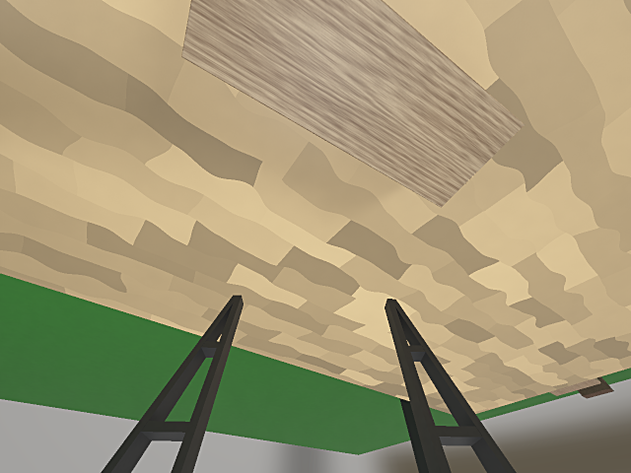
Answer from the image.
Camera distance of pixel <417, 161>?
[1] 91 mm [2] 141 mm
2

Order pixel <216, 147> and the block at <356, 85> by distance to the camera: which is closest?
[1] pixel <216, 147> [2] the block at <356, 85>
2

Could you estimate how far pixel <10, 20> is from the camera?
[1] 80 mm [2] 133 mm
2

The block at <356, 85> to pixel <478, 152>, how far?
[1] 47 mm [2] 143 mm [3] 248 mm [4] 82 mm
4

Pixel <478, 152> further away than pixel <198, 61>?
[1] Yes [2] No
1

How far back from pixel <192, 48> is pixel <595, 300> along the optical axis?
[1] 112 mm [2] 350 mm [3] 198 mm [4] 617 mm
3

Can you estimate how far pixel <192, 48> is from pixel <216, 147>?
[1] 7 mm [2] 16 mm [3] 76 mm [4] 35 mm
3

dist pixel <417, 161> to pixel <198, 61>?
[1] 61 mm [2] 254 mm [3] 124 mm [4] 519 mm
3

